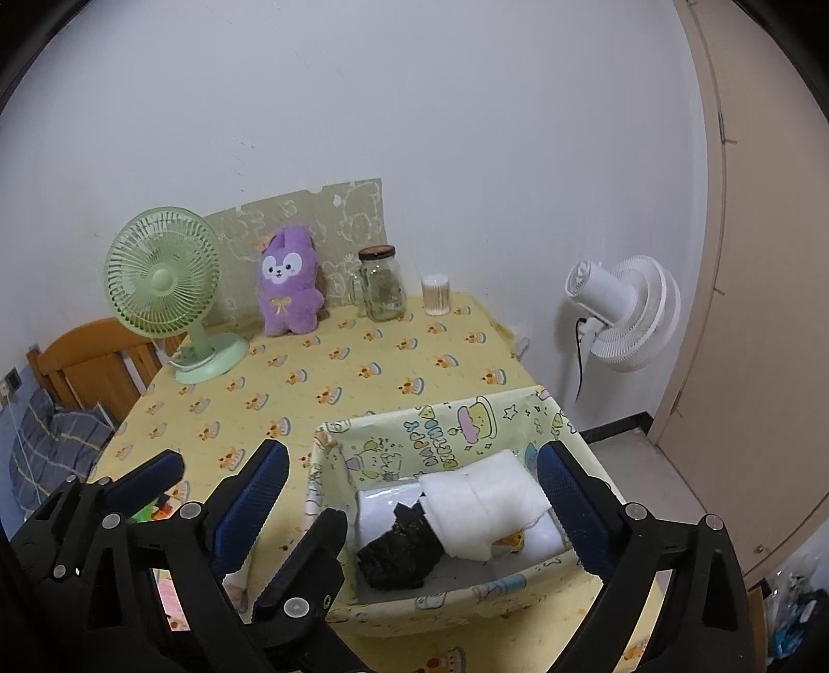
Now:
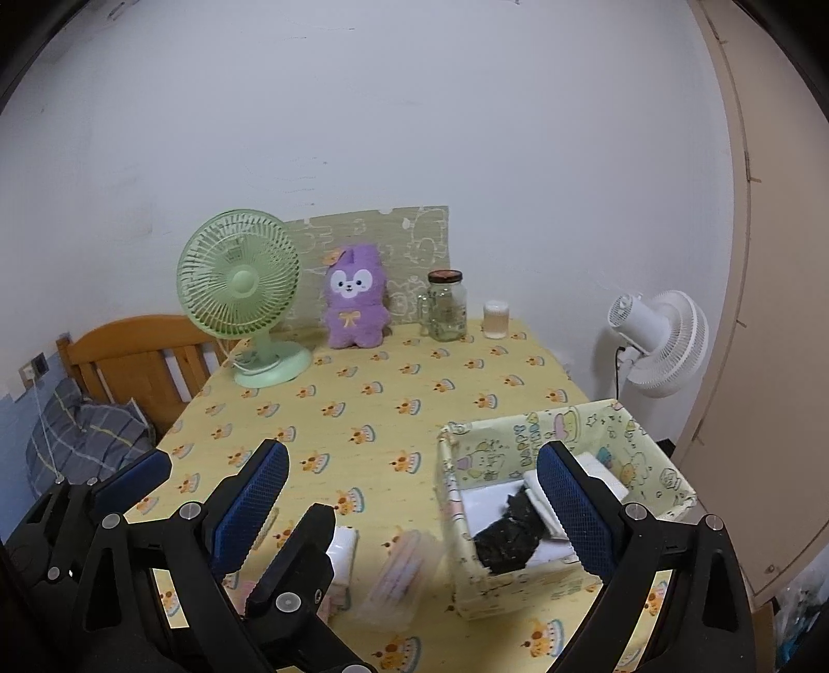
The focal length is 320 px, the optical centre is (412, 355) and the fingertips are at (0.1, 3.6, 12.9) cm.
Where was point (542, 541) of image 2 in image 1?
[442, 557]
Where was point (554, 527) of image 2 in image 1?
[449, 543]
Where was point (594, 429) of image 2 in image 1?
[515, 423]
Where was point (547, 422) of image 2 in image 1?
[448, 416]
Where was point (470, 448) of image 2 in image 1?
[356, 447]
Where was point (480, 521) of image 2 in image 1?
[376, 528]
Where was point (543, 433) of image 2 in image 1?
[445, 429]
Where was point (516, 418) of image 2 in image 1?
[406, 412]
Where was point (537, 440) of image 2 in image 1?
[439, 438]
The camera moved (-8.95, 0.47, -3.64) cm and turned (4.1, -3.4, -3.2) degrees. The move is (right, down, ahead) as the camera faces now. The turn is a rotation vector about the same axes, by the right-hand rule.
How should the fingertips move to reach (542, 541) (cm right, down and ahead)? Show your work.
Match in image 1: (442, 557)
Lens distortion: too large to triangulate
Depth ≈ 24.5 cm
Right of the camera ≈ 12.2 cm
Down from the camera ≈ 17.5 cm
Offset = (right, down, depth) - fingertips = (12.2, 17.5, 24.5) - (0.1, 3.6, 12.9) = (12.1, 13.9, 11.6) cm
Between the fingers? no
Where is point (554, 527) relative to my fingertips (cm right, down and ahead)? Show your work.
Match in image 1: (449, 543)
Lens distortion: too large to triangulate
Depth ≈ 21.4 cm
Right of the camera ≈ 11.6 cm
Down from the camera ≈ 14.1 cm
Offset = (right, down, depth) - fingertips = (11.6, 14.1, 21.4) - (0.1, 3.6, 12.9) = (11.5, 10.5, 8.5) cm
Between the fingers? no
